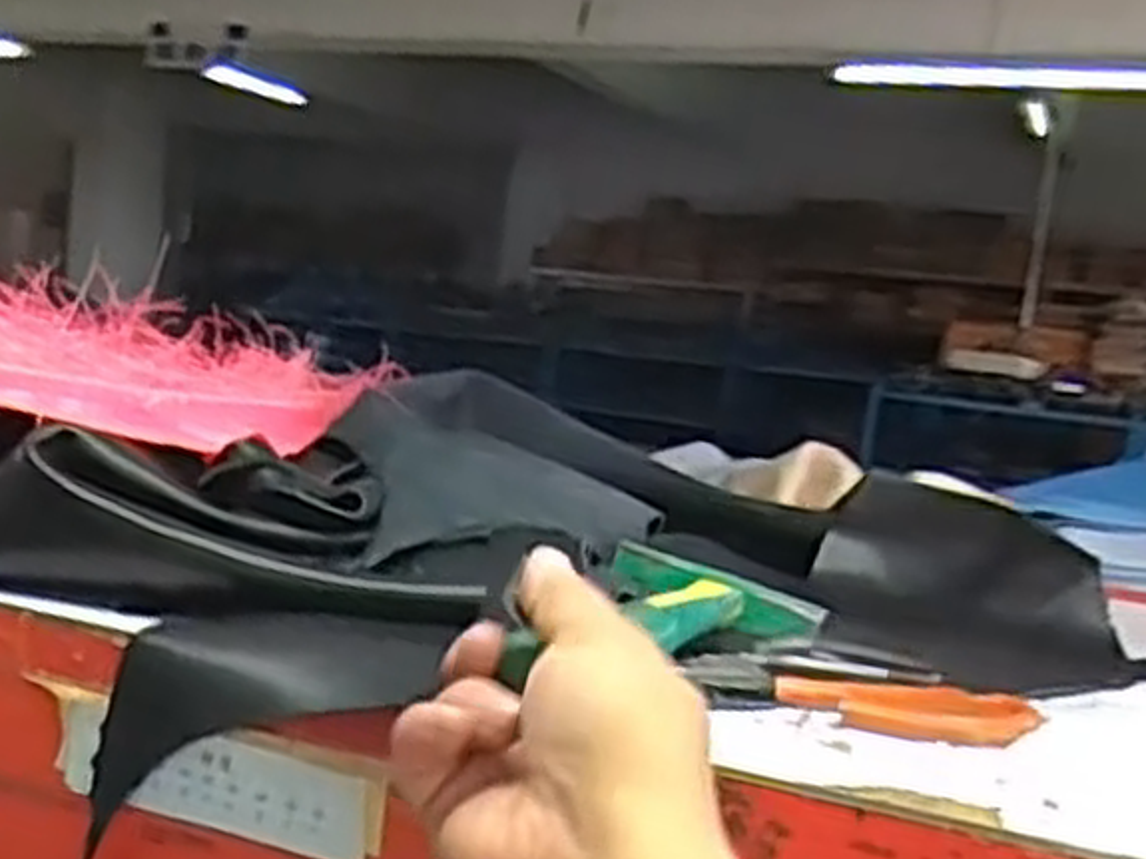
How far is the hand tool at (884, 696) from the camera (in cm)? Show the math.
Opposite edges: (682, 665), (1034, 730)
Physical span across the view ~ 13.9 cm
Apparent span = sqrt((1034 - 682)**2 + (730 - 665)**2) = 358 px
Focal length ~ 1440 px
Distance = focal length * physical span / apparent span = 1440 * 13.9 / 358 = 55.9 cm
